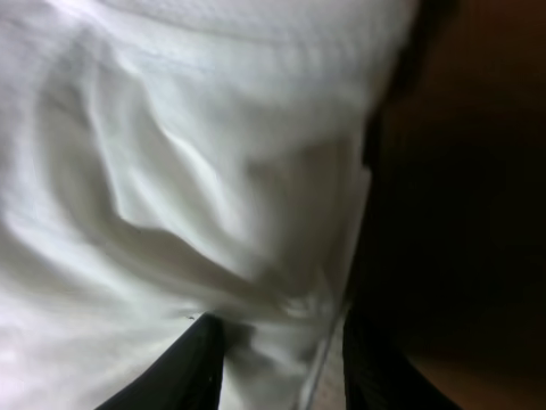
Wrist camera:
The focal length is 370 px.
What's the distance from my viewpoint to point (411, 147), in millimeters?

Looks like 80 mm.

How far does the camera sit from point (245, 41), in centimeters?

I'd say 8.3 cm.

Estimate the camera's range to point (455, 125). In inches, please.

The depth is 3.0 in.

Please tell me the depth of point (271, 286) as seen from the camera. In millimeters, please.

Close to 93 mm.

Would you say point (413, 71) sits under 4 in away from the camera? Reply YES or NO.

YES

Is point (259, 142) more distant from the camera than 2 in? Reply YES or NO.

YES

